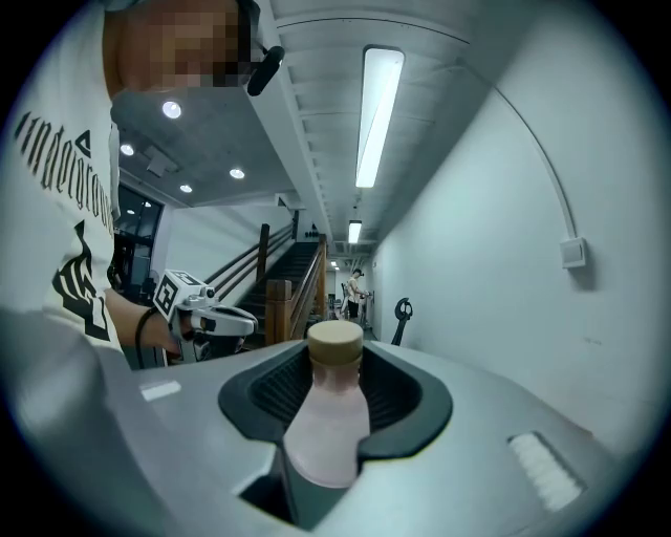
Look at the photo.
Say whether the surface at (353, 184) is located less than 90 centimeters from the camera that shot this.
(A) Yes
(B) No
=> B
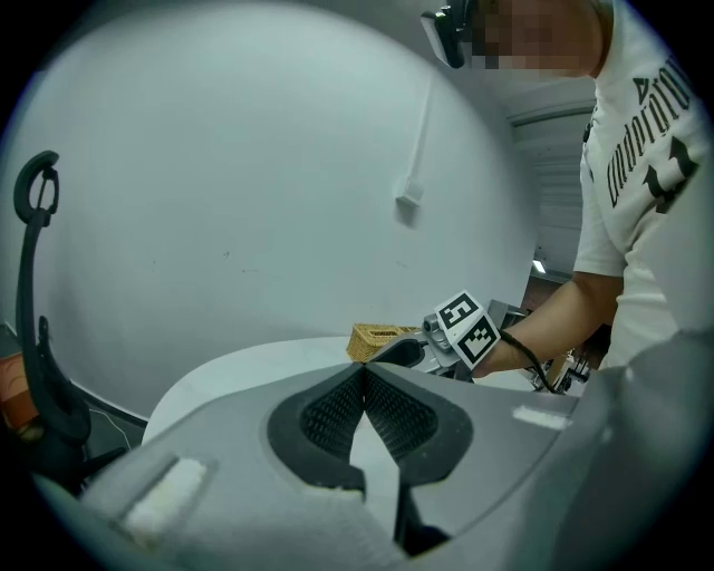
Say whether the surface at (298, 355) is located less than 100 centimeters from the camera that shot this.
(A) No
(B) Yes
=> B
